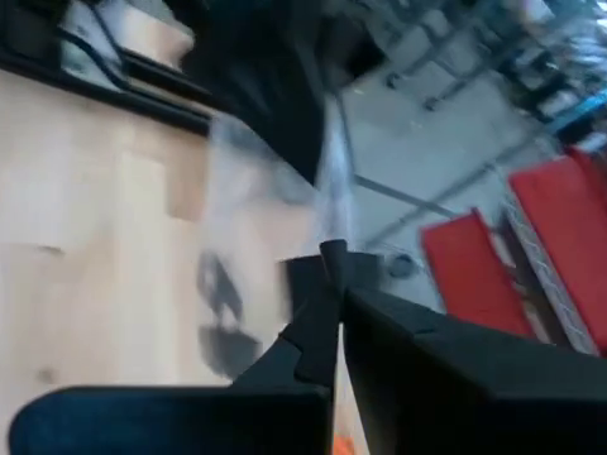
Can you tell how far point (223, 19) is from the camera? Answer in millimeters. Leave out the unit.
155
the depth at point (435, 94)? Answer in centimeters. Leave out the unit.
371.0
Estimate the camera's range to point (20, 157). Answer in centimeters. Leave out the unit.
32.8
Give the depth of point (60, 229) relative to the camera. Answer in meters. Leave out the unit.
0.320
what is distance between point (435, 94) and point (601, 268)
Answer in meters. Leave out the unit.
3.011
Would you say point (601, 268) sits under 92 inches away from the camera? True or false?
True
